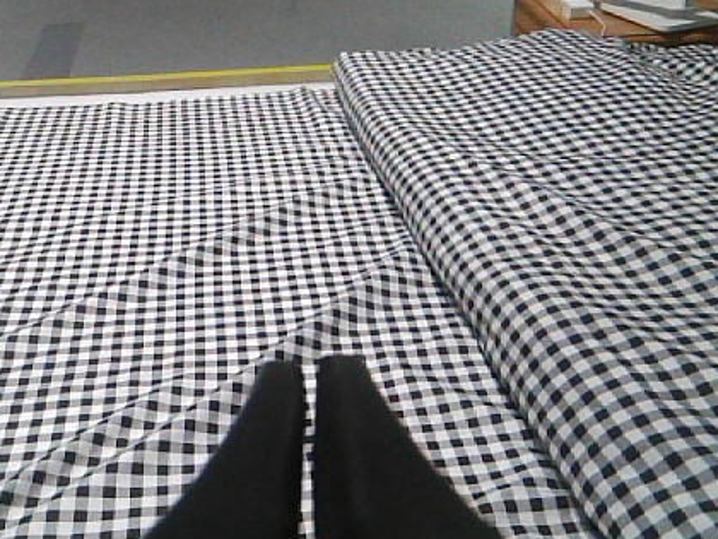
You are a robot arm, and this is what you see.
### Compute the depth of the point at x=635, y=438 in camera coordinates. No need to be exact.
About 25 inches

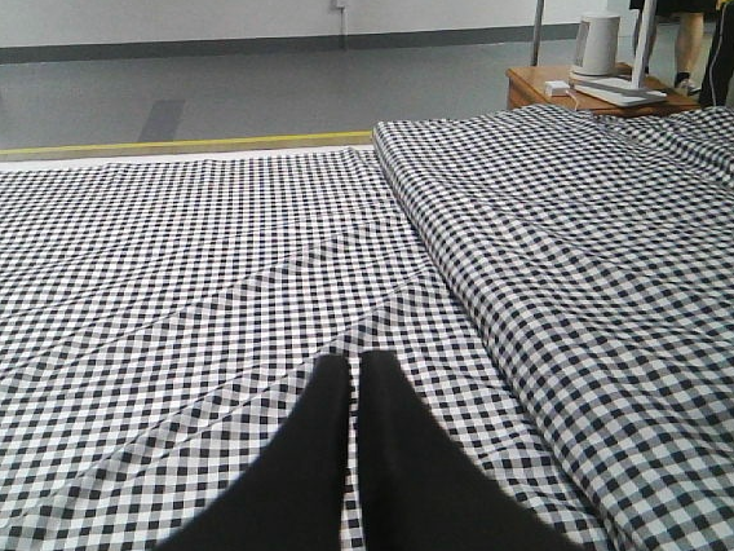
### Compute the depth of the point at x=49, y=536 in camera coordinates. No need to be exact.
About 24 inches

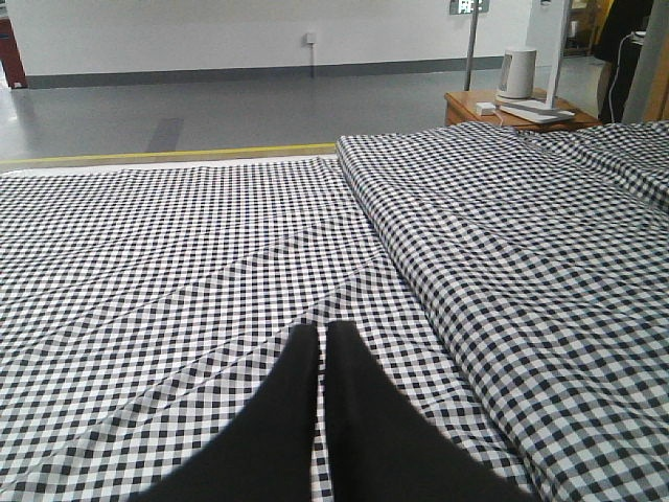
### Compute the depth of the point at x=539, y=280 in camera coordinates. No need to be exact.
About 31 inches

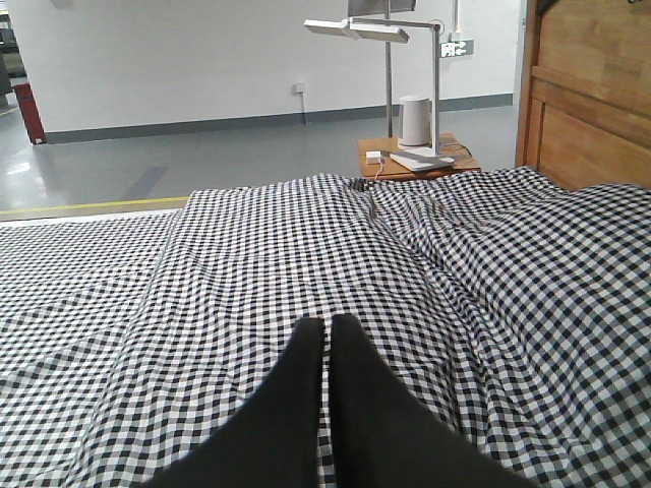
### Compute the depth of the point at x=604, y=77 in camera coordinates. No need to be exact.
About 43 inches

